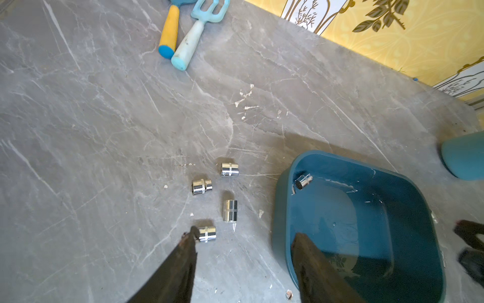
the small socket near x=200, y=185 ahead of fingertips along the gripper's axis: 11.5 cm
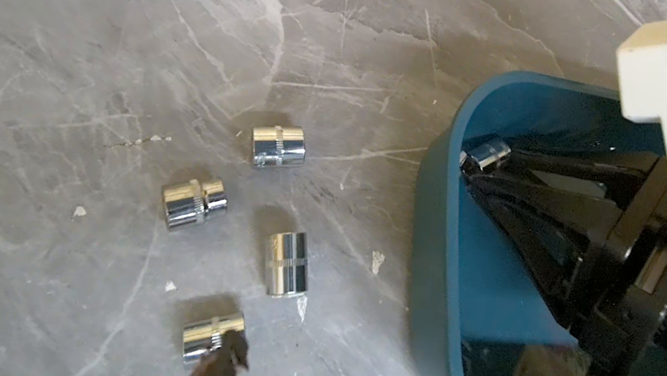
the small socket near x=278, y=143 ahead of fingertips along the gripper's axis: 12.0 cm
